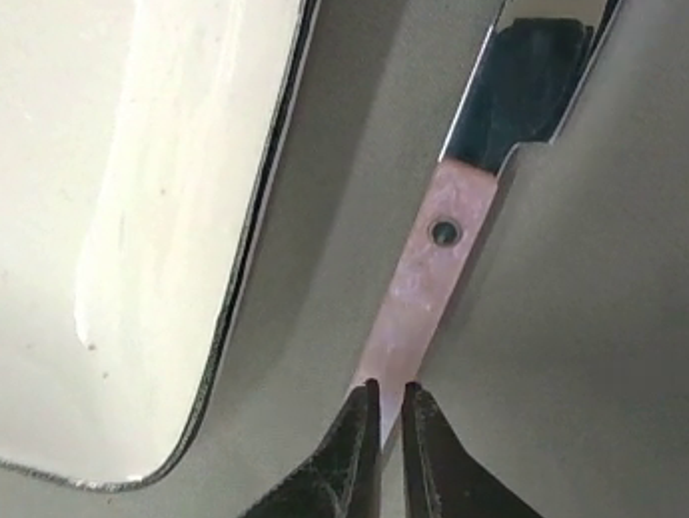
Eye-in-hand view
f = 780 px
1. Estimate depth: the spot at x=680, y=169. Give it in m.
0.132 m.
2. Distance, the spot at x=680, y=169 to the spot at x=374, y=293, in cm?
6.1 cm.
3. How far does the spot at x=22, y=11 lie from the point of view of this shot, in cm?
13.7 cm.
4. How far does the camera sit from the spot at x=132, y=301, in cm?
14.9 cm.
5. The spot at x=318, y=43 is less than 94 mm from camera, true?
No.
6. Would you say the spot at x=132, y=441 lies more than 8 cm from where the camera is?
Yes.
